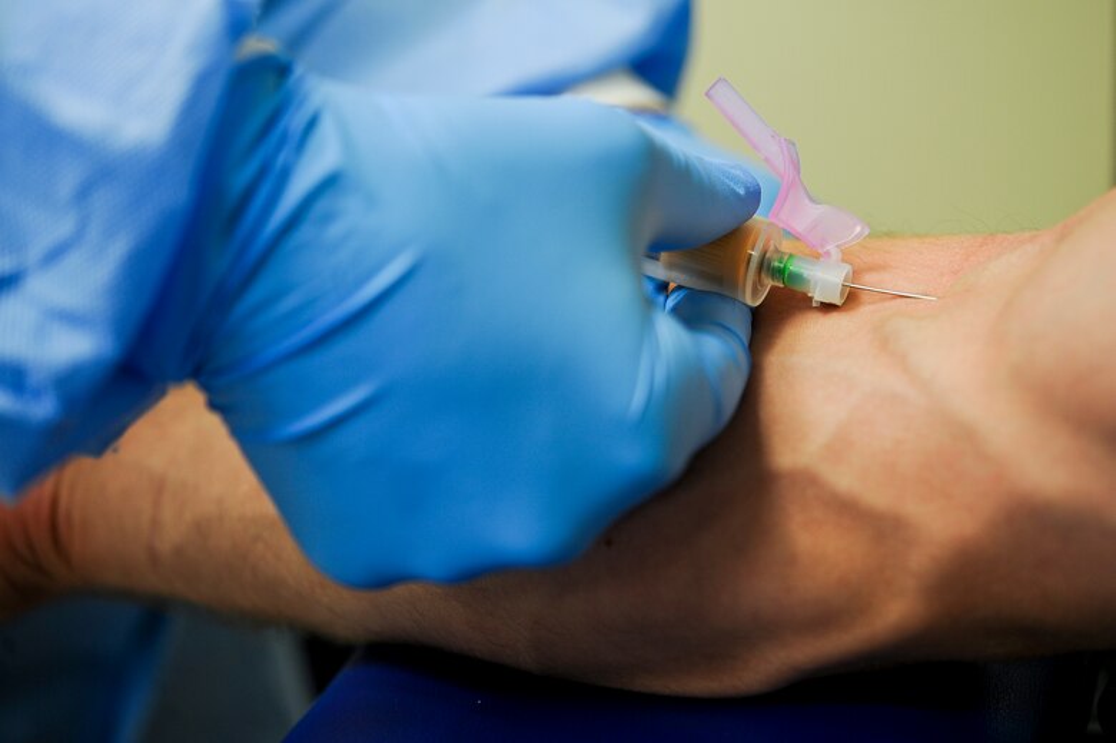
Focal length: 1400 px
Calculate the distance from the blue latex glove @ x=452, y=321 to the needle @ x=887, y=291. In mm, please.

About 129 mm apart.

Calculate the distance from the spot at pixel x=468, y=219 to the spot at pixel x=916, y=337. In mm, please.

About 119 mm apart.

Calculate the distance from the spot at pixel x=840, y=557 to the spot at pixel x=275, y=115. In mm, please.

About 165 mm apart.

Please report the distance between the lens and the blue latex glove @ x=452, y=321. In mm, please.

Close to 285 mm.

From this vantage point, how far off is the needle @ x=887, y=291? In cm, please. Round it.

I'd say 36 cm.

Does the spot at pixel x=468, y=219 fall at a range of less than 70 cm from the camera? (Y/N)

Y.

